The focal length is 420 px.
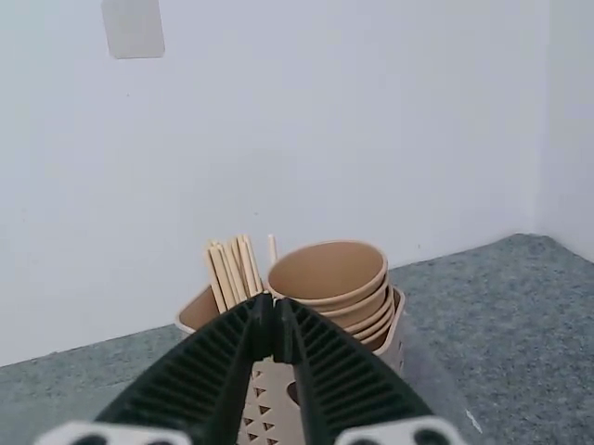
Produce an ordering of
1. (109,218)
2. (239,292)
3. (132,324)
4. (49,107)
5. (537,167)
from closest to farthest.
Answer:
(239,292) < (49,107) < (109,218) < (132,324) < (537,167)

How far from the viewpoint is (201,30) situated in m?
0.45

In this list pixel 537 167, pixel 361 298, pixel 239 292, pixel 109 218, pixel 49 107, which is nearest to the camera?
pixel 361 298

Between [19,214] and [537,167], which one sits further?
[537,167]

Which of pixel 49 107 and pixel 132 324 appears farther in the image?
pixel 132 324

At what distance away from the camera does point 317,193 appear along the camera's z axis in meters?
0.56

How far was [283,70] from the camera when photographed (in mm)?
486

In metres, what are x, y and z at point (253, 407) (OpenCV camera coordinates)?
(-0.036, 0.126, 0.287)

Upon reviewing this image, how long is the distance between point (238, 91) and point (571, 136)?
448mm

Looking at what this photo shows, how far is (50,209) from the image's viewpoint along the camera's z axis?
0.47 metres

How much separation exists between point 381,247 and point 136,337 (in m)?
0.36

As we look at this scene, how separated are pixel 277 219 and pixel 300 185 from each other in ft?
0.18

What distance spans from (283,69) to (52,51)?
0.24 metres

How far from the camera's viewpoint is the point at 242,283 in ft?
1.02

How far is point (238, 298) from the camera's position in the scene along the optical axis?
301 mm

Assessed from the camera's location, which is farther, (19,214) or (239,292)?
(19,214)

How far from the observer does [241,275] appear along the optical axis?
0.31 m

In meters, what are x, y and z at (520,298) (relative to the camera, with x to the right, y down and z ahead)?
(0.268, 0.095, 0.526)

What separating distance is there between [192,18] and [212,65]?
0.05 meters

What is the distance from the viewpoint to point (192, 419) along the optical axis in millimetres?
82

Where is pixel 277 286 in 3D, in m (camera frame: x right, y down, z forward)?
(-0.018, 0.039, 0.259)

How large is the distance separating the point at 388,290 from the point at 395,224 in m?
0.37

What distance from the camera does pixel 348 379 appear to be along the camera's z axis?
0.09m
